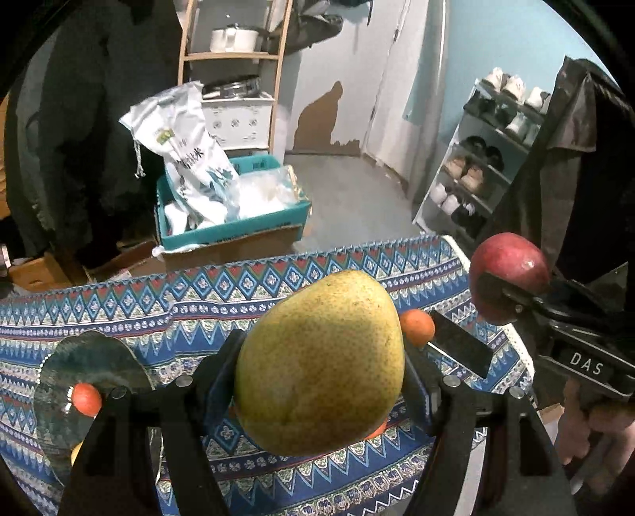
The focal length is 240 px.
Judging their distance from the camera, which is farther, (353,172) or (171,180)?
(353,172)

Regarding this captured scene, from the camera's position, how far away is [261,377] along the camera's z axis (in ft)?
0.241

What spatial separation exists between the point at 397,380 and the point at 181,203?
0.561 metres

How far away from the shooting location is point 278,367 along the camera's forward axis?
0.238ft

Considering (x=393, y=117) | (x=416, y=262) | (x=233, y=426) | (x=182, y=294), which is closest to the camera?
(x=233, y=426)

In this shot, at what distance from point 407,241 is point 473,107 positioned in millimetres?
816

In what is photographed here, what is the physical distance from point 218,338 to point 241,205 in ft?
1.099

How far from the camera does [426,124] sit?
3.833 feet

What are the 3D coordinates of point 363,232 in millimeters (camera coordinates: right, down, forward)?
(224, -168, 1131)

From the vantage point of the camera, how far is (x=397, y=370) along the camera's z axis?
79 mm

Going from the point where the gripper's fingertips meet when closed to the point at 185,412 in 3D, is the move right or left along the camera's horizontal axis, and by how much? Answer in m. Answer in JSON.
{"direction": "left", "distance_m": 0.039}

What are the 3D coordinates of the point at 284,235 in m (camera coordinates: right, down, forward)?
(-0.076, -0.079, 0.590)

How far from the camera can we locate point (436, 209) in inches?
44.37

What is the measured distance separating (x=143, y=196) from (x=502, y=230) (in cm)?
106.5

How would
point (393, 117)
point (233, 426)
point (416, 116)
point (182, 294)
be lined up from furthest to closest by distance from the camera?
point (393, 117) → point (416, 116) → point (182, 294) → point (233, 426)

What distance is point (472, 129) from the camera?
84.3 cm

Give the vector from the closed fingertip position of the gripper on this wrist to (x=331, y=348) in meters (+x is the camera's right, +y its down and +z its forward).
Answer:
(0.005, -0.009, -0.055)

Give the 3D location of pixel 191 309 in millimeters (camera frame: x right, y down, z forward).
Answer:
(-167, 56, 294)

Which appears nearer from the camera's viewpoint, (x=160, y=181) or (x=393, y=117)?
(x=160, y=181)

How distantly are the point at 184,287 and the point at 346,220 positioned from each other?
958mm

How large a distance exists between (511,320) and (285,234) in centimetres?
52.7

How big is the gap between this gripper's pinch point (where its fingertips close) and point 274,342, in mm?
57

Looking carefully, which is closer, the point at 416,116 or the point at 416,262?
the point at 416,262

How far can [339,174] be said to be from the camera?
1.507 m

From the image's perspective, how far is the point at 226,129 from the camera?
588mm

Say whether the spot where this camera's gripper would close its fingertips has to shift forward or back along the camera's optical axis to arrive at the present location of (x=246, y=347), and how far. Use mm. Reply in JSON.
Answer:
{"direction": "back", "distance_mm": 46}

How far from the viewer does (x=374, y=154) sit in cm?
172.2
